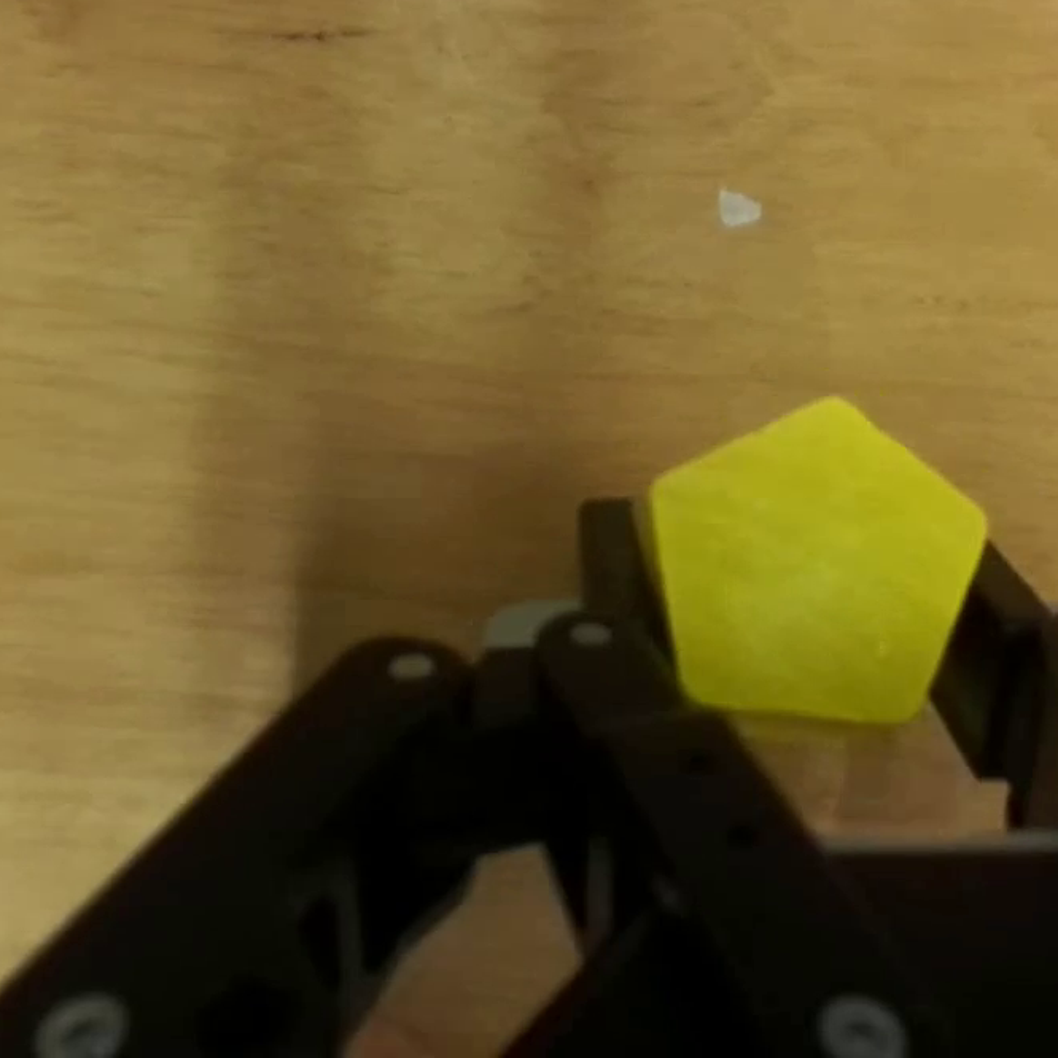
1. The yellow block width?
39 mm
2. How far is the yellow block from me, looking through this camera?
142 mm
